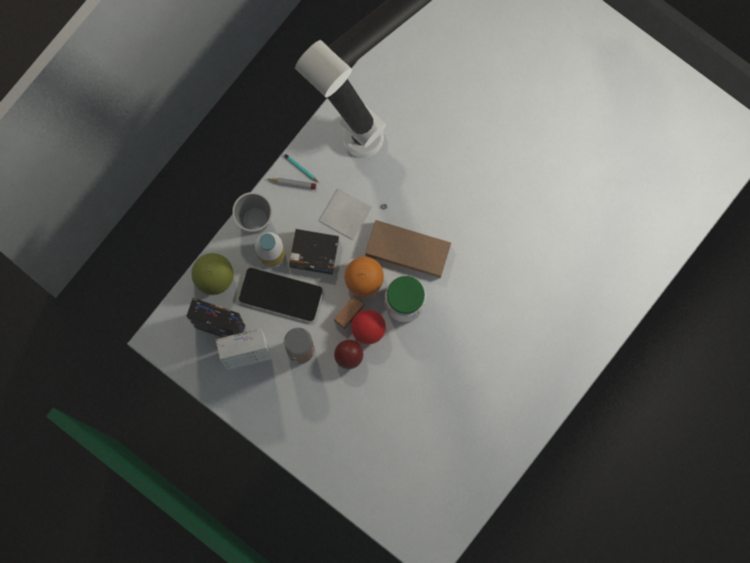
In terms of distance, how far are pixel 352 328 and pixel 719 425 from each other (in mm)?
1160

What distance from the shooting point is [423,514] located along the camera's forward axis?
333.5cm

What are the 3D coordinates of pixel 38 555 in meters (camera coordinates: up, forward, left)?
(-0.632, 4.044, 0.776)

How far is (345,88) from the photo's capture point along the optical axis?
2.88 m

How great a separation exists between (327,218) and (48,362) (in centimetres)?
101.5

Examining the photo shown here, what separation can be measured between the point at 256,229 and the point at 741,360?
4.497 ft

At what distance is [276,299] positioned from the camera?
3.39m

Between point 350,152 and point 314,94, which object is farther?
point 314,94

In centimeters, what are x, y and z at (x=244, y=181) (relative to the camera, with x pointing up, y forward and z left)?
(23.8, 418.7, 31.1)

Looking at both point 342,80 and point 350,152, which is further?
point 350,152

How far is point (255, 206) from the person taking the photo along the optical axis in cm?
341.7

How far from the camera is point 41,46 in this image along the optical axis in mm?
4240

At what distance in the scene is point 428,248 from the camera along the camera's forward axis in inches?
133.46

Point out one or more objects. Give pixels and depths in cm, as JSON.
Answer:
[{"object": "phone", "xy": [280, 295], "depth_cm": 339.4}, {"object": "cup", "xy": [252, 212], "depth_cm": 342.4}]

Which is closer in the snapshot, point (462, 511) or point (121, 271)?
point (462, 511)

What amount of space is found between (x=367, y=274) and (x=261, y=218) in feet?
0.82

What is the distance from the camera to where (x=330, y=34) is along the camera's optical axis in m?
4.25

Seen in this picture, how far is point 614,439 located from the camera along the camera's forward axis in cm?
409.0
